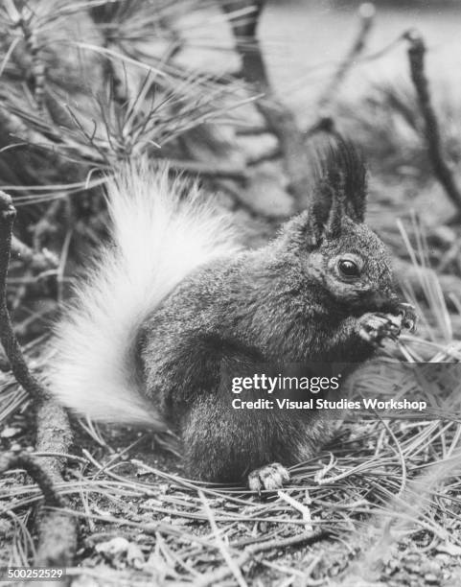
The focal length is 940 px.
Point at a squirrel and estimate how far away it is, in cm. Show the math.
Position in the image: (222, 316)
Edges: (53, 391), (383, 245)
Size in pixels = sqrt((383 - 53)^2 + (391 - 245)^2) = 361 px
True size ≈ 19.5 cm
Depth = focal length * true size / size in pixels = 940 * 19.5 / 361 = 50.8 cm
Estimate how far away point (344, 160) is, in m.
0.490
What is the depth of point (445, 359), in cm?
56.7
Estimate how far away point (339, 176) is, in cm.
49.0
